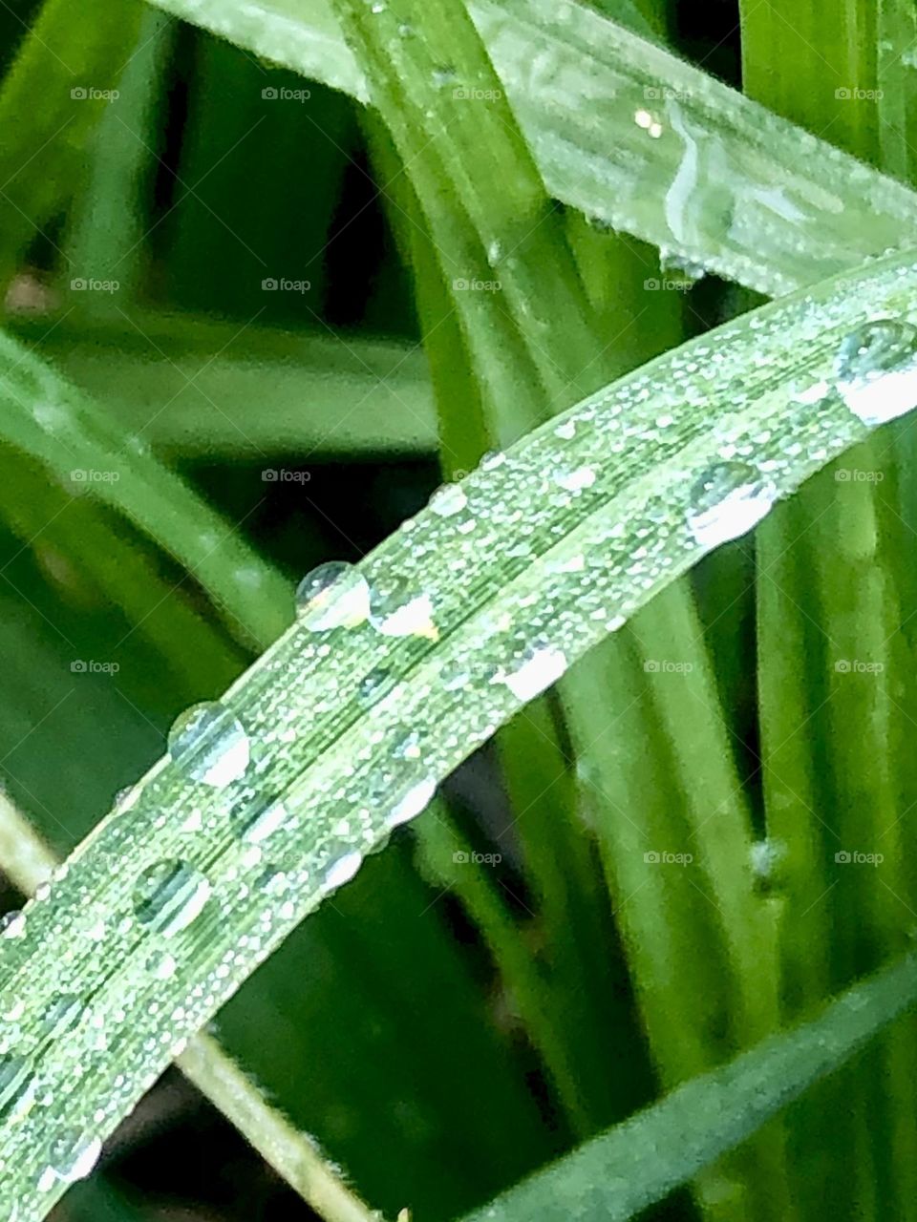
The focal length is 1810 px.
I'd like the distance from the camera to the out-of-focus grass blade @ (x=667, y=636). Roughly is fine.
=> 0.07 m
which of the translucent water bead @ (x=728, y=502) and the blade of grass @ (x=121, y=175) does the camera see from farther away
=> the blade of grass
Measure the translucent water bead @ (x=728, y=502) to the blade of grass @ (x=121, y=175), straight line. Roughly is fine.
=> 0.04 m
